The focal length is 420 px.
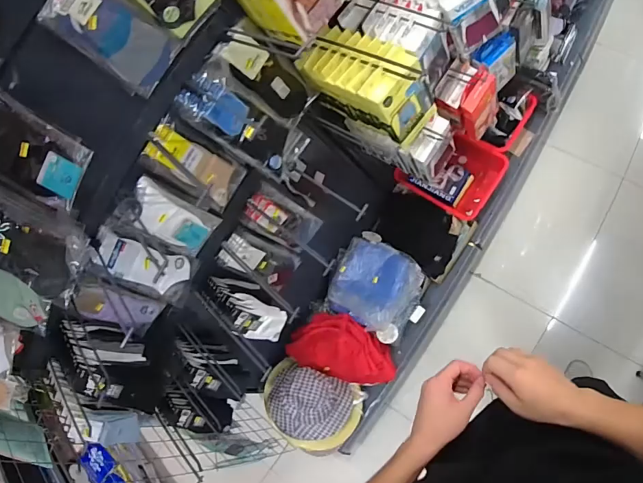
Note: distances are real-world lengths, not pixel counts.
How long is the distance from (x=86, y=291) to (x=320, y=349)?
0.799 metres

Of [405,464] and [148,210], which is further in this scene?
[148,210]

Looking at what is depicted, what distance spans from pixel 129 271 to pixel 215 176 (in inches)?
10.63

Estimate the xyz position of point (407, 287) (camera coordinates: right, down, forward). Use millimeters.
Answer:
(268, 146, 1305)

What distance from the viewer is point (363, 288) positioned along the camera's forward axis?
53.04 inches

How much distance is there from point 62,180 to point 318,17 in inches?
21.85

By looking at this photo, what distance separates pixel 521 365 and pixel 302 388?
0.940 meters

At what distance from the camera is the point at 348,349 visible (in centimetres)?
133.5

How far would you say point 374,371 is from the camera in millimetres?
1354

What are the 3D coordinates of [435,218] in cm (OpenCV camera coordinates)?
(39.1, -7.7, 142.6)

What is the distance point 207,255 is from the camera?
100.5 cm

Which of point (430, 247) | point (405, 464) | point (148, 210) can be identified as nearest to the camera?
point (405, 464)

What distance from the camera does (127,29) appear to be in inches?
22.36

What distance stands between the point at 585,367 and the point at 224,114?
1293 mm

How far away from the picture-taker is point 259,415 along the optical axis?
1.393 metres

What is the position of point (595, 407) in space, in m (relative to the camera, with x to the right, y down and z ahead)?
(0.302, 0.203, 0.385)

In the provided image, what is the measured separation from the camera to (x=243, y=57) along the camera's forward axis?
2.538 feet

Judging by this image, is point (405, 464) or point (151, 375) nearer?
point (405, 464)

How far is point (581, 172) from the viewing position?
2129 mm

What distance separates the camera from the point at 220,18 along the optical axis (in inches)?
28.60

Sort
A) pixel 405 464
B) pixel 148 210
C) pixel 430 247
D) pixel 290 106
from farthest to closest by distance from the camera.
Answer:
pixel 430 247
pixel 290 106
pixel 148 210
pixel 405 464

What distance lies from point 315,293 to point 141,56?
3.360 ft
